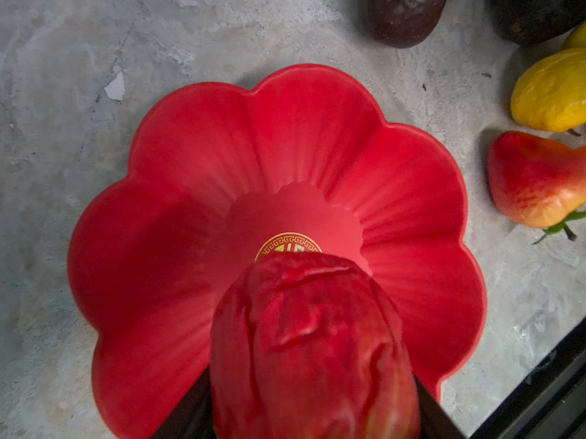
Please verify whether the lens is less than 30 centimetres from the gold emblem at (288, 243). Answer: yep
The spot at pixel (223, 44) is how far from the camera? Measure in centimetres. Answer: 20.6 centimetres
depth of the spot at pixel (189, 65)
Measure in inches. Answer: 8.0 inches
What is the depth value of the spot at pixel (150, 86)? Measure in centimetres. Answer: 20.3 centimetres
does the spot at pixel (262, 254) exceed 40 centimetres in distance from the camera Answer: nope
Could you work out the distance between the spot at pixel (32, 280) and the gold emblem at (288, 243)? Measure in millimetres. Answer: 194 millimetres
